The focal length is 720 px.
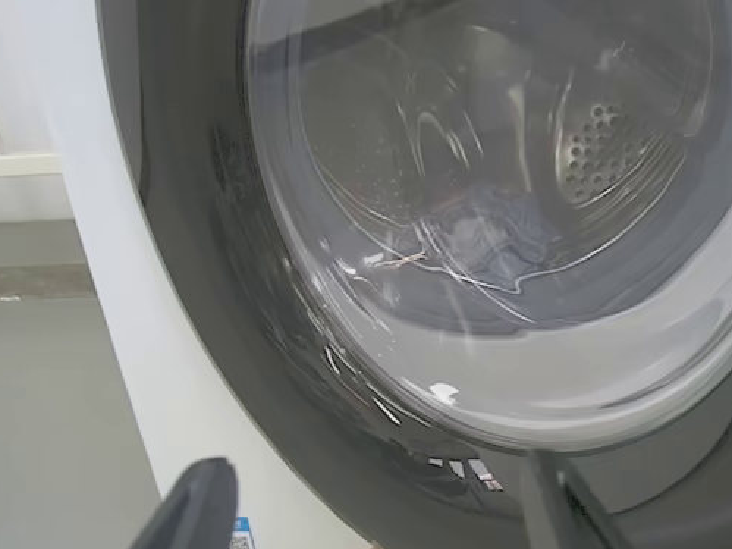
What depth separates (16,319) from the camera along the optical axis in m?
1.222

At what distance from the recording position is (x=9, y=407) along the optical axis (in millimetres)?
998

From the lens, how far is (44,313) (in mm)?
1248

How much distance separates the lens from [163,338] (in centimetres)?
50.8

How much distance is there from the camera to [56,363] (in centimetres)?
109.2

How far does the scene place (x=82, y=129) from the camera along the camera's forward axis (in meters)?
0.460

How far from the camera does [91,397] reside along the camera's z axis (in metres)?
0.995

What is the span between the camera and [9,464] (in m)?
0.878

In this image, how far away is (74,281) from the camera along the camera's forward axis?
1218 mm
